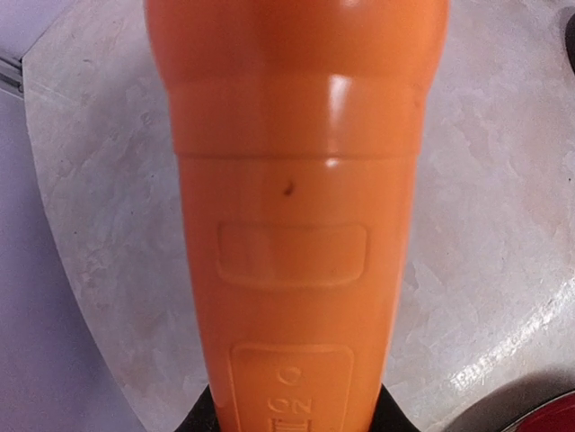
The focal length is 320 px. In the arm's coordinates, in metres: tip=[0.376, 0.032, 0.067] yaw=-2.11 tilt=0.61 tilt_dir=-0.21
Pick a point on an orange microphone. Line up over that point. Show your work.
Orange microphone: at (298, 96)
Going straight down, the gripper lands at: (292, 373)
Offset right in the image ≈ 0.015 m
Offset up in the image ≈ 0.060 m
Image right, in the arm's axes = (cos(yaw), sin(yaw)) = (cos(-2.11), sin(-2.11)) = (-0.513, -0.858)
Image up, in the arm's axes = (-sin(yaw), cos(yaw)) = (0.858, -0.513)
Move = offset right × image right + offset up × image up = 0.015 × (-0.513, -0.858) + 0.060 × (0.858, -0.513) = (0.044, -0.044) m
Target = tip + move = (0.376, 0.032) + (0.044, -0.044) = (0.420, -0.012) m
Distance to move = √(0.044² + (-0.044)²) = 0.062 m
Lined up to begin with (within 0.02 m)? 0.062 ≥ 0.02, so no
